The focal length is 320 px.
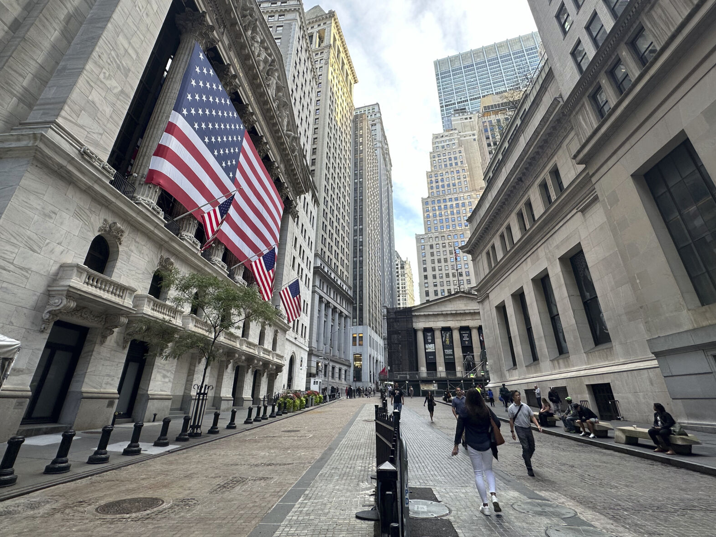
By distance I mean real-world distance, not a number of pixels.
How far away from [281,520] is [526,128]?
120 ft

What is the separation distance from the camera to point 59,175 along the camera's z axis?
1348cm

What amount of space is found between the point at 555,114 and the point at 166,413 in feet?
110

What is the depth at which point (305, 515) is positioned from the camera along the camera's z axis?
5321 millimetres

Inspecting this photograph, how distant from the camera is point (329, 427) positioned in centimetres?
1745

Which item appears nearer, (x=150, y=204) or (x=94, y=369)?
(x=94, y=369)

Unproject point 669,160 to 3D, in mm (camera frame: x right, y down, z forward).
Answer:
(15091, -5245, 15374)

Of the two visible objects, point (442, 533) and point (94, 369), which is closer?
point (442, 533)

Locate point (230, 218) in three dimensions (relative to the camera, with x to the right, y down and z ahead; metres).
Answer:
(-8.96, -3.51, 23.06)

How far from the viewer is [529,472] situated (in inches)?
318

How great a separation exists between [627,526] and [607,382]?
18329mm

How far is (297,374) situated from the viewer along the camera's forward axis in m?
46.1

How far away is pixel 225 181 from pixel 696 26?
24.9 m

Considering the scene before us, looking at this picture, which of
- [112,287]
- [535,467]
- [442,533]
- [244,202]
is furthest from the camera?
[244,202]

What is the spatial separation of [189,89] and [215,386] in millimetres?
21167

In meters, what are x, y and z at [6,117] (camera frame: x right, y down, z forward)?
(-14.33, -6.15, 13.59)

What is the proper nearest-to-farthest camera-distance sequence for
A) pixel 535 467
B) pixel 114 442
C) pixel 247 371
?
pixel 535 467 < pixel 114 442 < pixel 247 371

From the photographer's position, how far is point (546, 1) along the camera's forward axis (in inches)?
1059

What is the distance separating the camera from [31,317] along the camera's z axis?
1219cm

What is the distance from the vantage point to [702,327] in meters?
12.9

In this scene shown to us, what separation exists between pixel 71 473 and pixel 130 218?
12714 mm

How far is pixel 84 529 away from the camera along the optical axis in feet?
15.9

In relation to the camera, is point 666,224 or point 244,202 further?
point 244,202
